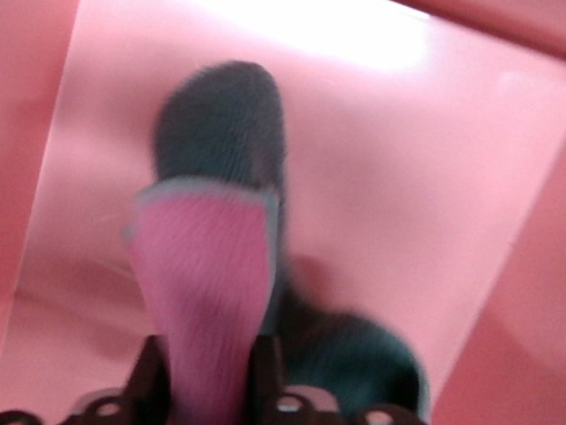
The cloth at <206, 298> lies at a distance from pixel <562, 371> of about 17.4 centimeters.
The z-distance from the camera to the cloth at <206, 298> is 13.8 centimeters.
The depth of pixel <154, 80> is 22.0 centimeters.
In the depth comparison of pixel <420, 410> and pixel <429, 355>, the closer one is pixel <420, 410>.
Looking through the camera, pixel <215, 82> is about 19.4 centimeters away.
